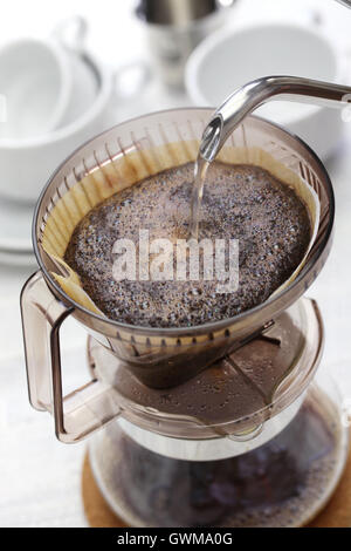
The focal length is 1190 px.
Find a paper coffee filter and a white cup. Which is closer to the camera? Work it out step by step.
Paper coffee filter: pixel (133, 175), depth ≈ 46.7 cm
White cup: pixel (265, 61), depth ≈ 71.5 cm
Depths: 46.7 < 71.5
Answer: paper coffee filter
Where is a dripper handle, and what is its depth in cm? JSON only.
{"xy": [49, 369], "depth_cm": 46.7}
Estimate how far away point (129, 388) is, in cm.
46.7
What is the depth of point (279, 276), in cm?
42.7
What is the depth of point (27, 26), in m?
0.814
